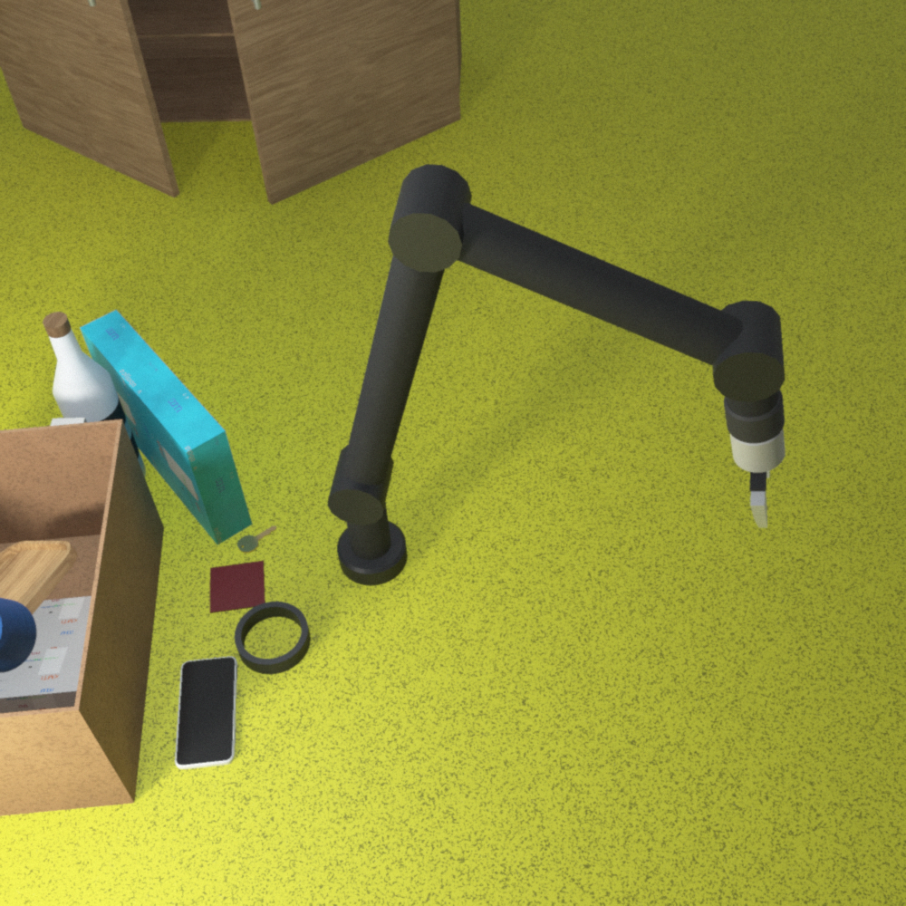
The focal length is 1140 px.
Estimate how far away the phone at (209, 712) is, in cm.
140.0
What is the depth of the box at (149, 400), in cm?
155.8
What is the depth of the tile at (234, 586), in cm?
149.9
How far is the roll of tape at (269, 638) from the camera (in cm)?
140.2
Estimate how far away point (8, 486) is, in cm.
147.4
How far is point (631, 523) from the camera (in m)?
1.539
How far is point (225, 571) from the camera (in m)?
1.514
